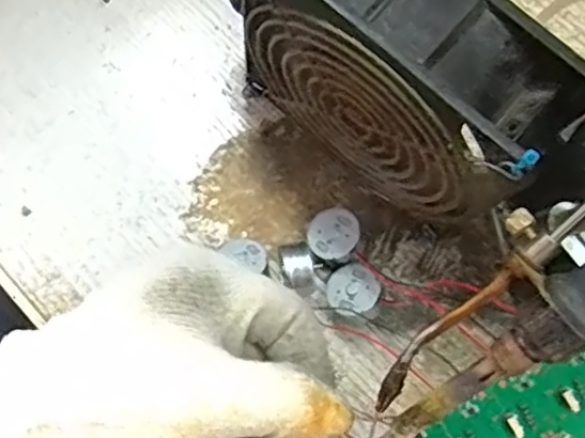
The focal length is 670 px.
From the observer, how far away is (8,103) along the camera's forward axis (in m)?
0.32

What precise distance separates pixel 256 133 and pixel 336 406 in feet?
0.48

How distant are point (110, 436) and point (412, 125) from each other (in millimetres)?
141

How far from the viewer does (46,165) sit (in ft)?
1.03

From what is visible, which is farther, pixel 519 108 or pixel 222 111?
pixel 222 111

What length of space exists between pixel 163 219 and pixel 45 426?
127 millimetres

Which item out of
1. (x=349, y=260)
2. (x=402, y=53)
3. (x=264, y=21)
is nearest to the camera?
(x=402, y=53)

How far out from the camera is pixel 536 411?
22.7 cm

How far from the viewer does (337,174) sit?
0.32 m

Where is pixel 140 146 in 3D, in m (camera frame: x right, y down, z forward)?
(-0.073, -0.035, 0.317)

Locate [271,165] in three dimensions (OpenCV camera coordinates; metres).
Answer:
(-0.010, -0.026, 0.322)

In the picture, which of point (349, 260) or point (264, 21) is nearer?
point (264, 21)

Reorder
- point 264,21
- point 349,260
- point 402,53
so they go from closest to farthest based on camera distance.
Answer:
1. point 402,53
2. point 264,21
3. point 349,260

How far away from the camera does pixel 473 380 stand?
0.21 metres

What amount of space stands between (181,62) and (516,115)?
173 mm

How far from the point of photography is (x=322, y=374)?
24.2cm

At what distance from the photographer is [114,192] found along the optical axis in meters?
0.31

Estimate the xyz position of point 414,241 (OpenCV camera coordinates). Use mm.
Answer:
(58, 11, 319)

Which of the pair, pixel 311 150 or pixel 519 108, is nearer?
pixel 519 108

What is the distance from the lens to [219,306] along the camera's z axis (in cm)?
23.4

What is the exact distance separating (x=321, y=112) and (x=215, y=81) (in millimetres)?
74

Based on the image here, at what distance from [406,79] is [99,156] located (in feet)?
0.54

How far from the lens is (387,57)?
0.690 ft
